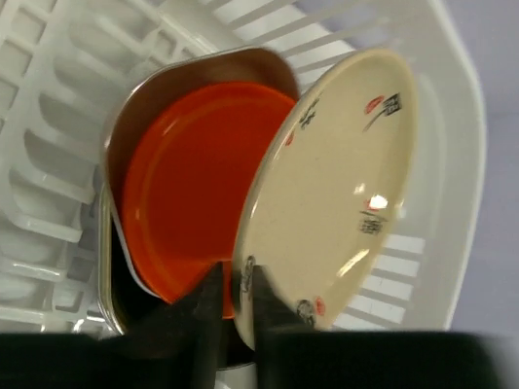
Looking down the gripper's axis, how far ahead of the tips is the orange-red plate at (x=189, y=187) in millimetres? Just the number.
70

For alignment with the orange-red plate at (x=189, y=187), what lateral step should the arm take in millimetres? Just the number. Positive means left.
29

What depth does the camera see the brown dish at (x=240, y=58) at in millimetres? Just the number.
199

